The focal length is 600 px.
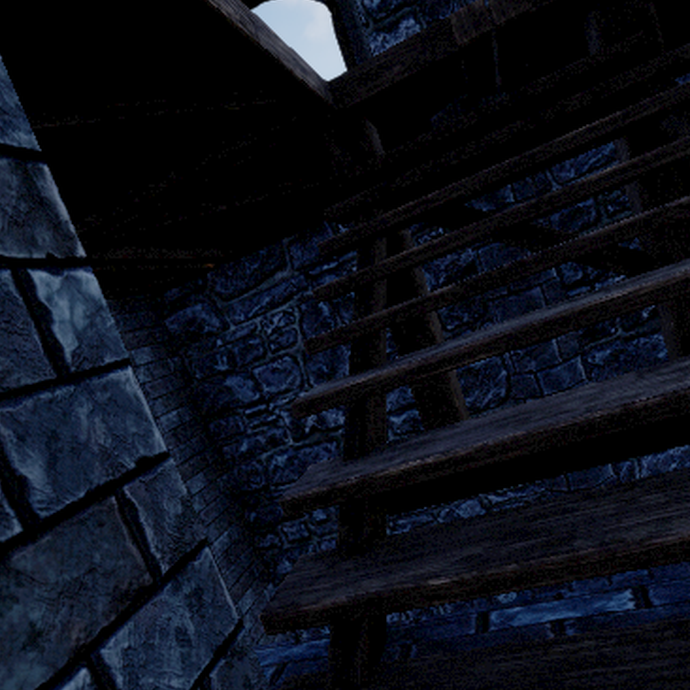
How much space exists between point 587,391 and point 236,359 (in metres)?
5.53

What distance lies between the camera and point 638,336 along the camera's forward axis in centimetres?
583

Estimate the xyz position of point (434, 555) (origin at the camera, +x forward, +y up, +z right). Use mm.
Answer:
(1424, -520, 219)

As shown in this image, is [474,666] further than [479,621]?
No

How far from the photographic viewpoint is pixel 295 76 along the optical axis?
274cm

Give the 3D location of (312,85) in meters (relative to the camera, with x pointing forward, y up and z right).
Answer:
(2.98, 1.14, -0.16)

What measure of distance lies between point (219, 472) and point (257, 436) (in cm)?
64

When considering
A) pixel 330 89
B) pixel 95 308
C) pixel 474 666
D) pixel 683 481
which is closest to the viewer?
pixel 95 308

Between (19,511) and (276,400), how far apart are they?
20.0 feet

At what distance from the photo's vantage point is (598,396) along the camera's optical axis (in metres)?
1.62

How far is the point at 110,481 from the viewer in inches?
37.5

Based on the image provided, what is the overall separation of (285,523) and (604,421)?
6038mm

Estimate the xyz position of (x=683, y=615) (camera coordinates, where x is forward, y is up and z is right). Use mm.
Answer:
(1231, -579, 719)

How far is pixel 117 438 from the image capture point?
101 cm

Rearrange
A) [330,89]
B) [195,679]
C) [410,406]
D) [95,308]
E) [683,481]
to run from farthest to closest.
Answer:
[410,406] > [330,89] > [683,481] > [95,308] > [195,679]

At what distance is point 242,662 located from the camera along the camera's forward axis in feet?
3.58

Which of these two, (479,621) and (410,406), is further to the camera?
(410,406)

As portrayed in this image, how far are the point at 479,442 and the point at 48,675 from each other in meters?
1.16

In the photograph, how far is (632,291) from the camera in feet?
5.77

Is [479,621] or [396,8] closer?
[479,621]

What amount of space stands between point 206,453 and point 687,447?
5016 millimetres

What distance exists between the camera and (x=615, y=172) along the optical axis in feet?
7.71

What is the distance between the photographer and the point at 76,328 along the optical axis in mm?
1020
